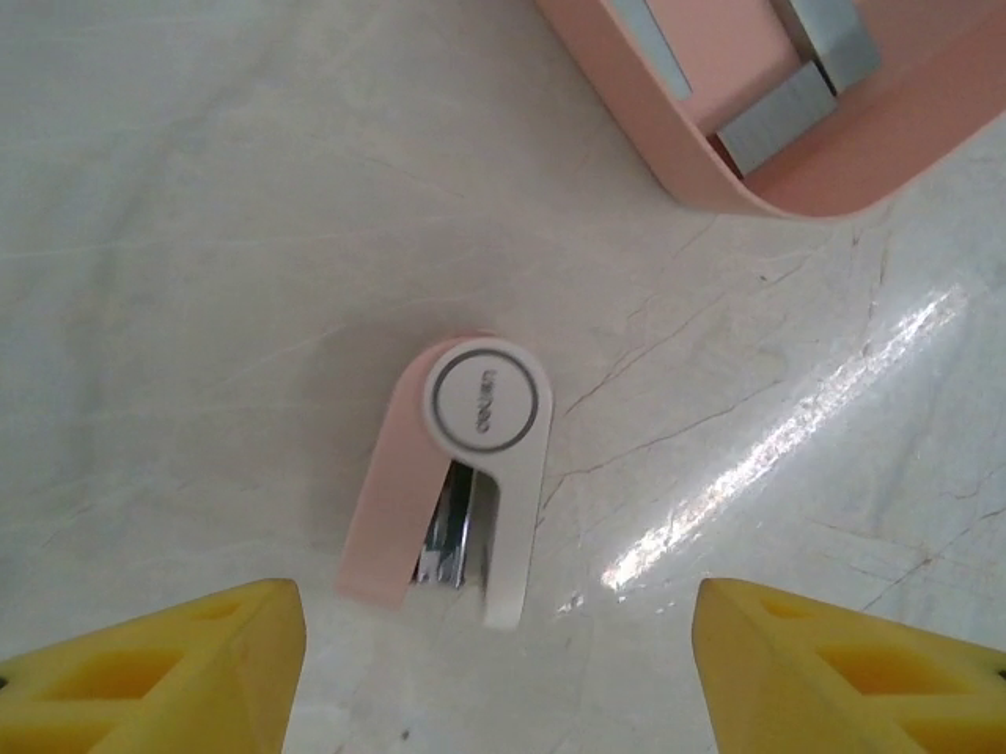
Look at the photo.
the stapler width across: 1.3 in.
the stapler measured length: 2.1 in.
